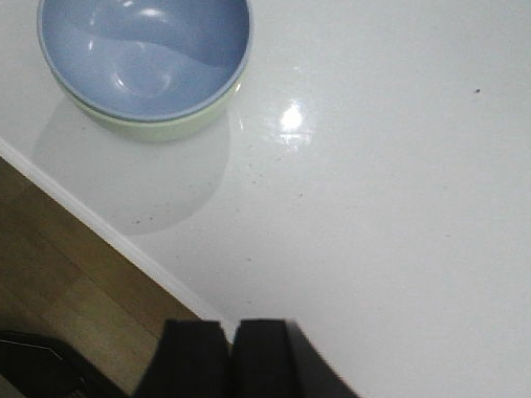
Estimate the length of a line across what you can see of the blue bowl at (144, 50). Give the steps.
Physical span ≈ 12.7 cm
Edges: (43, 51), (248, 51)
Span in the image = 248 - 43 = 205 px
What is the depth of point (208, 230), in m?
0.36
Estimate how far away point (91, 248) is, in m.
1.16
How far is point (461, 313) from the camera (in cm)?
34.0
